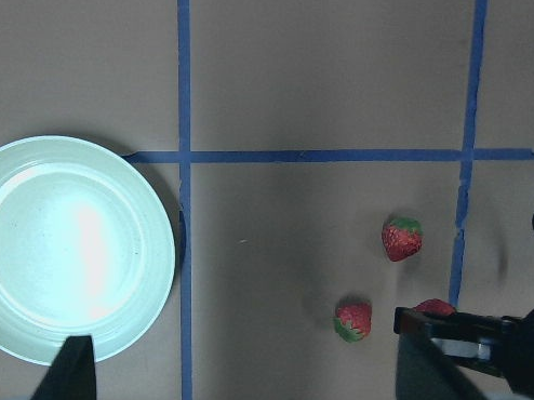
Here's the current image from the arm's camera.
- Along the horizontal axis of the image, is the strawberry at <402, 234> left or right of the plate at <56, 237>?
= right
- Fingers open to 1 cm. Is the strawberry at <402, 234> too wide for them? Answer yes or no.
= yes
